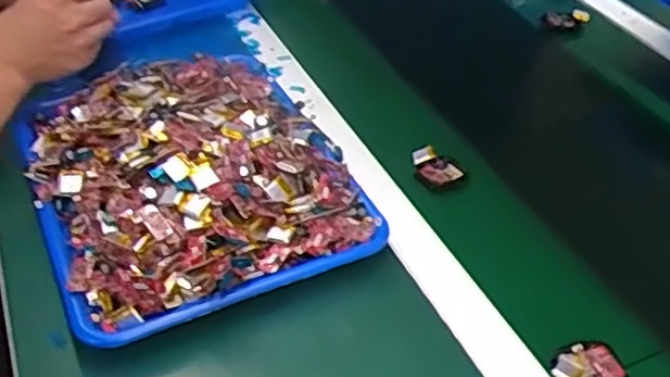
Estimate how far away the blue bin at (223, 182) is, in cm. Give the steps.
Endpoints: (48, 256), (340, 150)
Actual size ~ 26.9 cm
Apparent size = sqrt((340 - 48)**2 + (256 - 150)**2) = 311 px
Focal length ~ 750 px
Distance from the camera = focal length * actual size / apparent size = 750 * 26.9 / 311 = 64.9 cm
